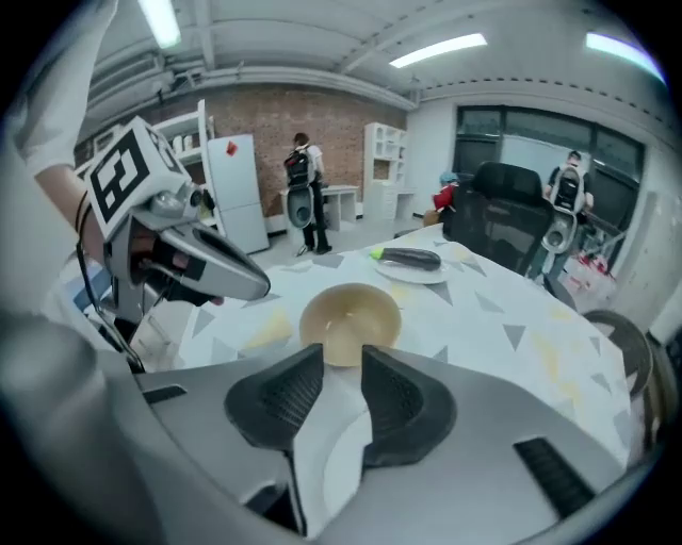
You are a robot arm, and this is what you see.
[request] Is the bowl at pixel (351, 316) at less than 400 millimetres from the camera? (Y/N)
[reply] Y
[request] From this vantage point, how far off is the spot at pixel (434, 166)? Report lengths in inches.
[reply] 108.7 inches
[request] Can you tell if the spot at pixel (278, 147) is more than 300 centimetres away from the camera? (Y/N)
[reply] N
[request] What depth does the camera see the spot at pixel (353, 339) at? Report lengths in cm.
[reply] 19.9 centimetres
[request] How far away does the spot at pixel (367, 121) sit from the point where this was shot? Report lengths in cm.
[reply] 253.4 centimetres
